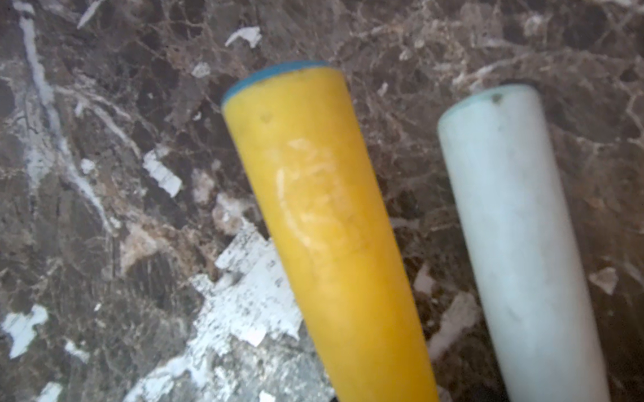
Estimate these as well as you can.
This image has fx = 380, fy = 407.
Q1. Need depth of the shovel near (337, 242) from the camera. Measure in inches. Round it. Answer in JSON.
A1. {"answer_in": 3}

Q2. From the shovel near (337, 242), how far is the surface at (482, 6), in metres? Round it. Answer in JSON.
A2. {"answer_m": 0.08}

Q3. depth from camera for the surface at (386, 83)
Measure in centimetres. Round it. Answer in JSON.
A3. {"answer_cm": 11}

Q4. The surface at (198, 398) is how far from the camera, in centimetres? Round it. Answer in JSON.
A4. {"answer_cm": 12}

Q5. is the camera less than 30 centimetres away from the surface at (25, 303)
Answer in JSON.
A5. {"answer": true}

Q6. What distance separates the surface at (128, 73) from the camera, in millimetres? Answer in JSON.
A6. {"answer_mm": 152}

